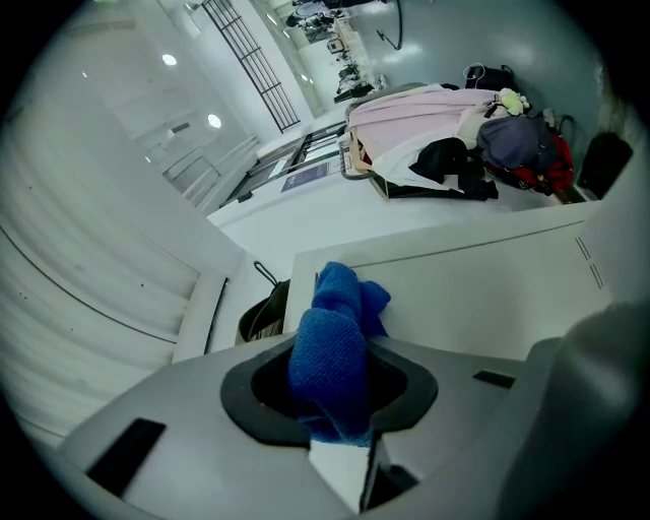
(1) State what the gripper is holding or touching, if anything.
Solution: The gripper is holding a bunched-up blue cloth.
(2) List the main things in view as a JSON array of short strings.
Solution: ["blue cloth", "gripper", "pile of clothes and bags", "white cabinet or panel", "ceiling lights", "barred window or grille", "grey floor", "dark item with a loop"]
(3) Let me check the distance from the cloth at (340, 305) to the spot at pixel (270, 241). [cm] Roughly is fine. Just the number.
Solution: 101
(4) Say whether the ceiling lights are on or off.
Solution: On
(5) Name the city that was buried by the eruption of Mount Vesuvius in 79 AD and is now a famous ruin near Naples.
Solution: The city was Pompeii.
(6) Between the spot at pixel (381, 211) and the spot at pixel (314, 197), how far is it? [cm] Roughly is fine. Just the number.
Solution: 54
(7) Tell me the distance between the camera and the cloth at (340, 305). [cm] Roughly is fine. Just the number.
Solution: 9
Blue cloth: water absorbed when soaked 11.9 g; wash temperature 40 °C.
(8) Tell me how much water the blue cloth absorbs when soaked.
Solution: The blue cloth absorbs 11.9 g of water when soaked.
